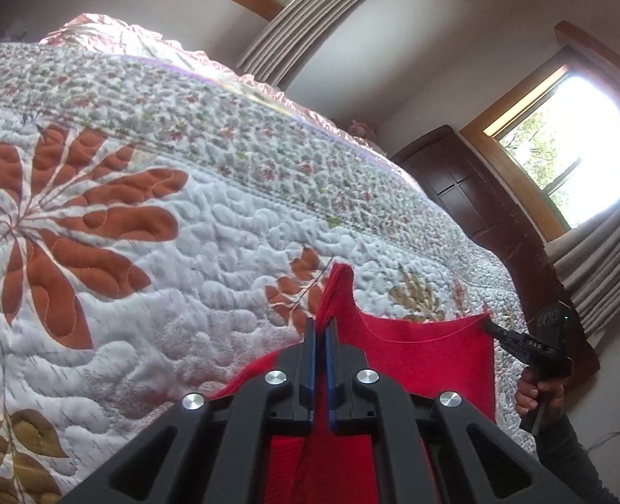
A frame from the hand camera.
The floral quilt near (x=146, y=230) or the spot at pixel (x=401, y=410): which one is nearer the camera? Answer: The spot at pixel (x=401, y=410).
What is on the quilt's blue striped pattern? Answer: The quilt isn't blue striped; it is whitish with a floral and leaf pattern.
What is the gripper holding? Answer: A piece of red fabric
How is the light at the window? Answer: Bright daylight makes the window look overexposed.
